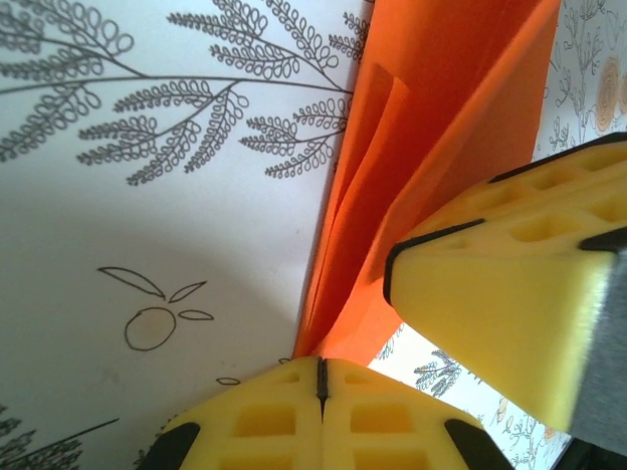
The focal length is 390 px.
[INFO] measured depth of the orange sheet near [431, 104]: 11 centimeters
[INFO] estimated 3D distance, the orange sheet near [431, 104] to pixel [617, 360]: 7 centimeters
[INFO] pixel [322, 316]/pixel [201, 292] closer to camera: pixel [201, 292]
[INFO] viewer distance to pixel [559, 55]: 16 centimeters
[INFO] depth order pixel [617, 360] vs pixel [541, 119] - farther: pixel [541, 119]
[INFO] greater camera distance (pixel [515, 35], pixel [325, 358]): pixel [515, 35]
